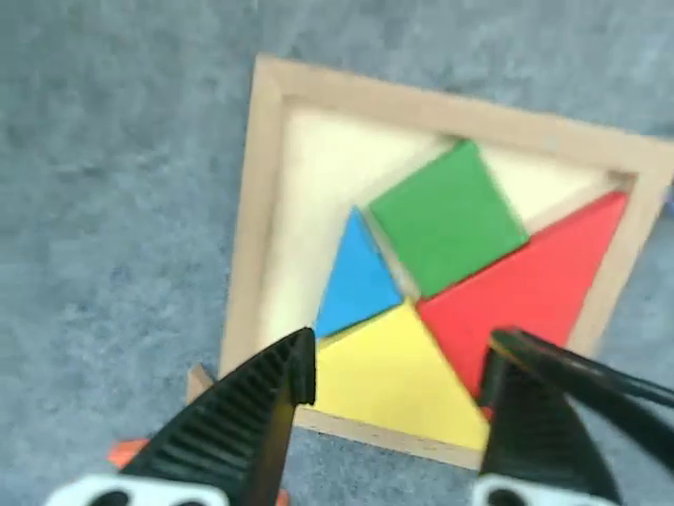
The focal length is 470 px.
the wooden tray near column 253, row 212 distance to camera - 0.146 metres
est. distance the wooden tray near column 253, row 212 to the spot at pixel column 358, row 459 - 0.104 metres
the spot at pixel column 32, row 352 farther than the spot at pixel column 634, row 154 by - 0.056 metres
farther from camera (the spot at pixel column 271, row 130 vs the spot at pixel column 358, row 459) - The spot at pixel column 358, row 459
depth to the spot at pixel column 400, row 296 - 0.149 metres
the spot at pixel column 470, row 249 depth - 0.138 metres
